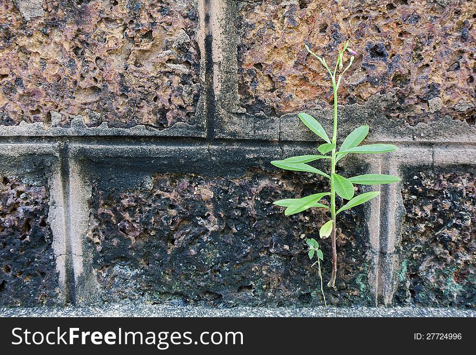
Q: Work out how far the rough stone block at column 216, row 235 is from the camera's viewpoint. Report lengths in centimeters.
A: around 53.4 cm
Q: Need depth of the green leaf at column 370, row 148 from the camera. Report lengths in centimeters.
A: around 45.8 cm
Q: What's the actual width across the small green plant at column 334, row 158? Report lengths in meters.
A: around 0.142 m
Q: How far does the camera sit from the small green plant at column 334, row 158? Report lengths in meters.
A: around 0.473 m
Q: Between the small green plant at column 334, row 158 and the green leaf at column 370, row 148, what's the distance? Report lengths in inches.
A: around 1.6 in
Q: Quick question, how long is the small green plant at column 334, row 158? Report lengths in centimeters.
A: around 27.8 cm
